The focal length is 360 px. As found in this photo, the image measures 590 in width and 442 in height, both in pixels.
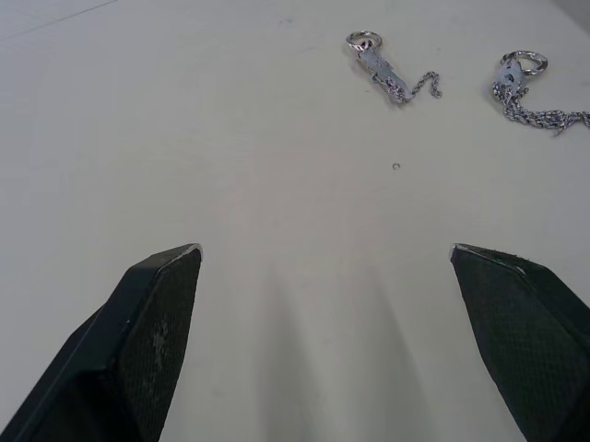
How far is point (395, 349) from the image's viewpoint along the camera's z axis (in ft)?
0.420

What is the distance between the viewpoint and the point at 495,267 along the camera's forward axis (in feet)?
0.261

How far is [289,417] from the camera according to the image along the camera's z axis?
0.125 metres

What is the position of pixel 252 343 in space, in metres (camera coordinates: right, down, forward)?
(-0.016, 0.047, 0.139)

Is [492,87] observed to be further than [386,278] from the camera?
Yes

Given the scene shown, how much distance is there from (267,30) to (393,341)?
0.198m

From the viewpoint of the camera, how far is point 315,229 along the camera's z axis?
0.157m

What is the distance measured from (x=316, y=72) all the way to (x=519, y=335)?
172mm

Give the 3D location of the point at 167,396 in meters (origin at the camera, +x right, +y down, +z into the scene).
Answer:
(-0.026, 0.036, 0.073)

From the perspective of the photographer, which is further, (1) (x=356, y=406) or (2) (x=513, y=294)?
(1) (x=356, y=406)

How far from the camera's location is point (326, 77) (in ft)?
0.656

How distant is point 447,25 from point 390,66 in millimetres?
44

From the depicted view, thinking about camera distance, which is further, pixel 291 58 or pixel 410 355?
pixel 291 58

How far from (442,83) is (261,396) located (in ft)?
0.542

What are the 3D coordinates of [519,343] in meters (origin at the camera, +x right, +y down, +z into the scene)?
(0.044, 0.025, 0.071)

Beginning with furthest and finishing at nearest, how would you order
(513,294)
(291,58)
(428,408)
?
(291,58) > (428,408) > (513,294)

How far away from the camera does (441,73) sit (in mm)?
185

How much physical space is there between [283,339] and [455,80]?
149 mm

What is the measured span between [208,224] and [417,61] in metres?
0.137

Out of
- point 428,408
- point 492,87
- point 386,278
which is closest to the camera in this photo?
point 428,408

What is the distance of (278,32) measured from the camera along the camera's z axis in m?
0.226

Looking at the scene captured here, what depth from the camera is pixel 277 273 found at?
0.151m

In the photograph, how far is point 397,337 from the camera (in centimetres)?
13.0
